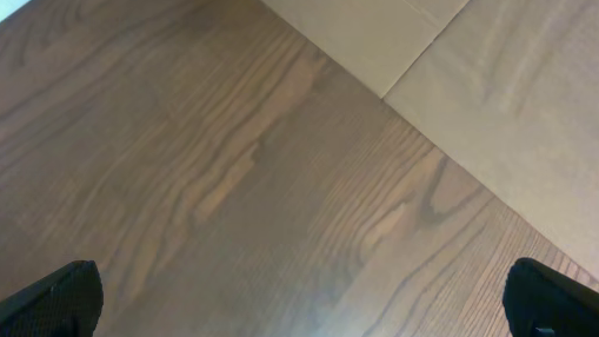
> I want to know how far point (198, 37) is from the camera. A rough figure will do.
about 50 cm
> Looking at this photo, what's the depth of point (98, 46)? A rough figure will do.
about 48 cm
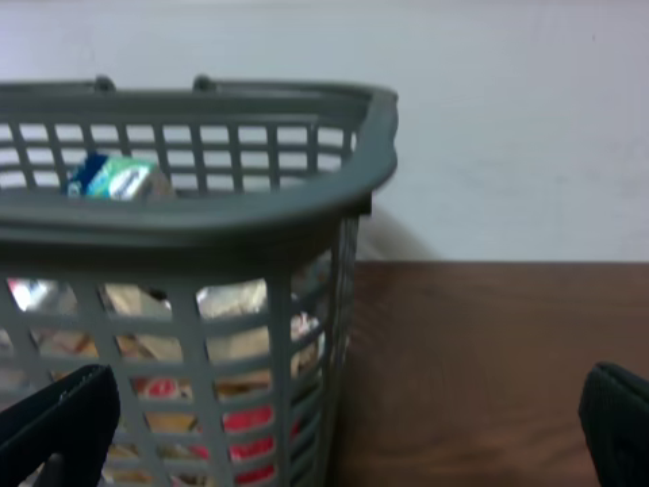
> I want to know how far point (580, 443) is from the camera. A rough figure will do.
about 36 cm
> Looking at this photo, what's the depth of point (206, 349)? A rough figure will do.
about 17 cm
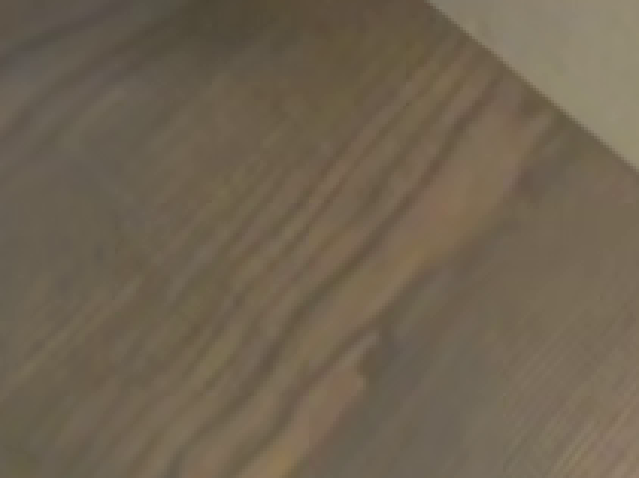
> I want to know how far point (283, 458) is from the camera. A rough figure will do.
about 46 cm
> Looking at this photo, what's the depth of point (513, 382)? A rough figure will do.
about 47 cm
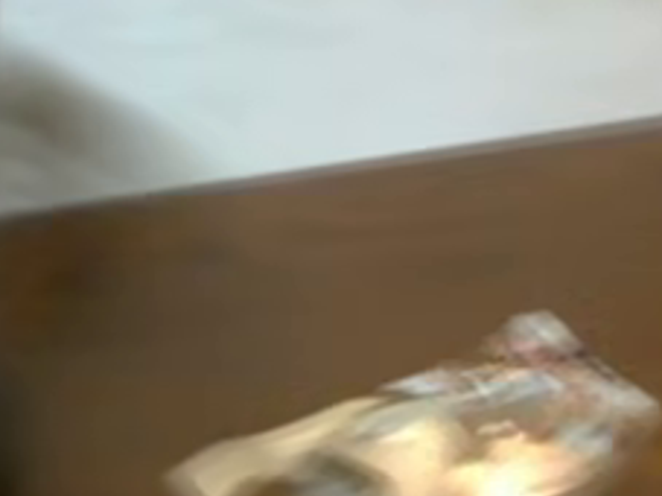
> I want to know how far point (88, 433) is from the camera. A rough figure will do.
about 54 cm
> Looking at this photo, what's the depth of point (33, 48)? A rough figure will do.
about 65 cm
